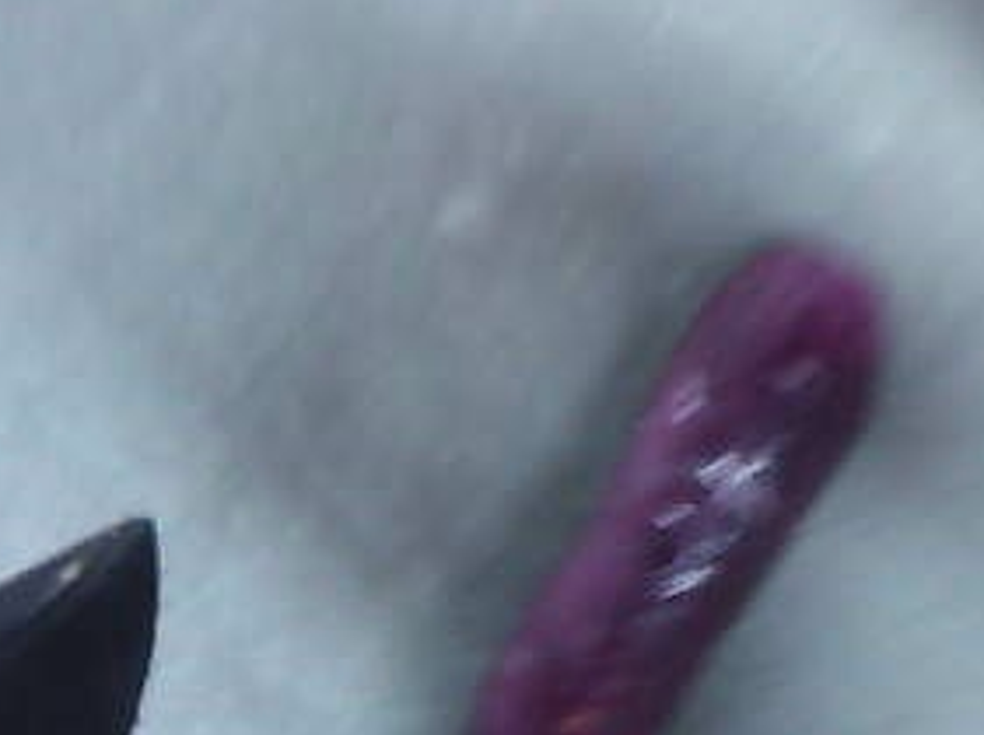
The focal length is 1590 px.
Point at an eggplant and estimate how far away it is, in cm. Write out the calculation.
Position in the image: (761, 397)
Opposite edges: (548, 586), (691, 680)
Size in the image = sqrt((691 - 548)^2 + (680 - 586)^2) = 171 px
True size ≈ 3.6 cm
Distance from the camera = focal length * true size / size in the image = 1590 * 3.6 / 171 = 33.5 cm
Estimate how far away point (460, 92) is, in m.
0.399
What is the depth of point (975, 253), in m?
0.358
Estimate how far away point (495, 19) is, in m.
0.404
